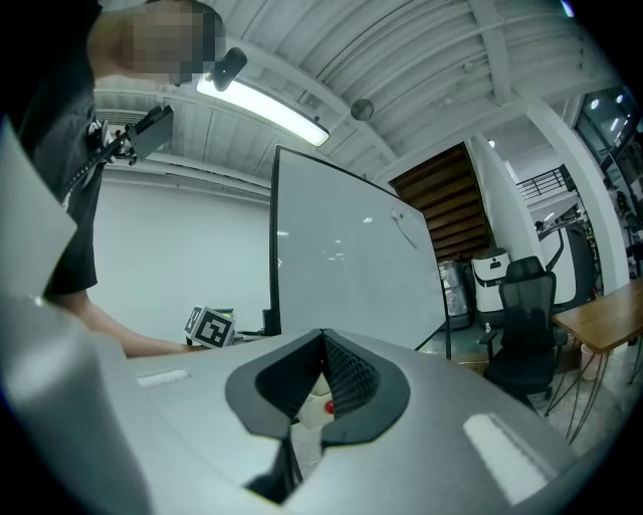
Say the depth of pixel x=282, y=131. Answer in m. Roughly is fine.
Somewhere near 1.2 m.

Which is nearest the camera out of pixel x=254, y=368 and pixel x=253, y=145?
Pixel x=254, y=368 is the nearer one.

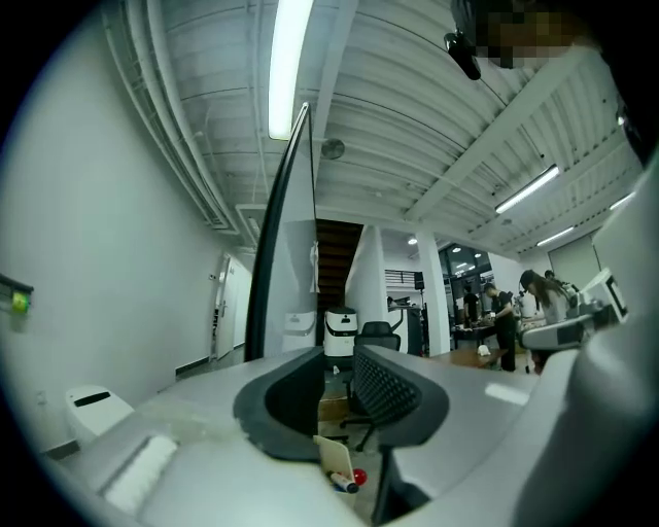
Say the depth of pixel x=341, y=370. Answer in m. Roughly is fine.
Somewhere near 1.9 m.

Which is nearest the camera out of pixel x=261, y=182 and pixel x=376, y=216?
Pixel x=261, y=182 is the nearer one.

